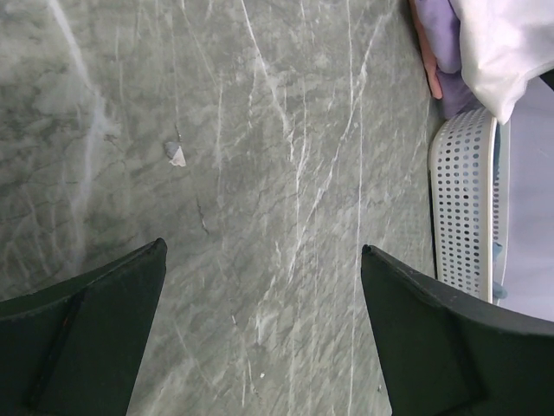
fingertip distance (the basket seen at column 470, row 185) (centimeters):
42.6
